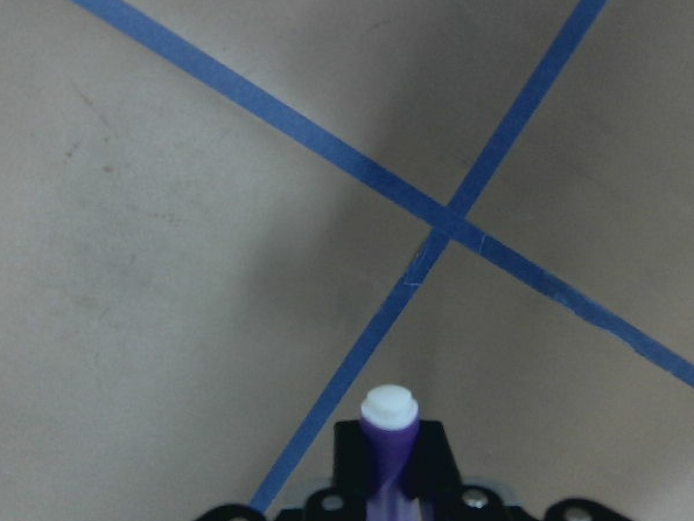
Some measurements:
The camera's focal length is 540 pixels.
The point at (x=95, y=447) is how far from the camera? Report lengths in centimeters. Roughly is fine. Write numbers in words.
twenty-five centimetres
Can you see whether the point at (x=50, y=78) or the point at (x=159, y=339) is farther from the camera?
the point at (x=159, y=339)
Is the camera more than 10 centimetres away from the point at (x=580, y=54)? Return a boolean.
true
